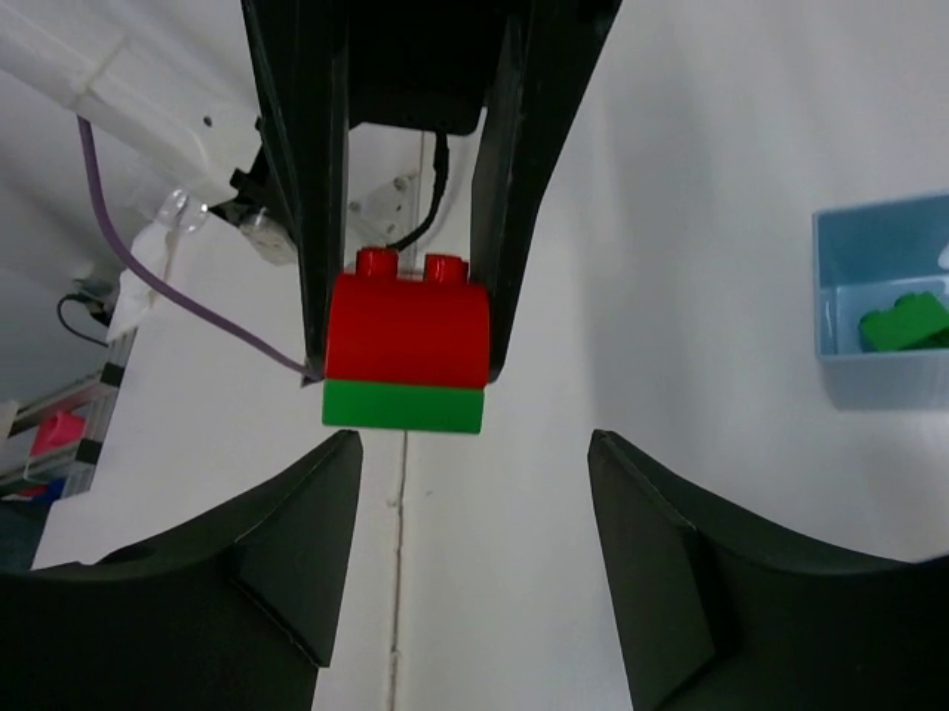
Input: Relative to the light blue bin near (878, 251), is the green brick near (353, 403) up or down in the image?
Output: Down.
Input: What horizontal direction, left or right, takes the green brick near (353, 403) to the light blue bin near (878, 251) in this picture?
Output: Right.
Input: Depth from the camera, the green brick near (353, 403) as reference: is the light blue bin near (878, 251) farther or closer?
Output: Farther.
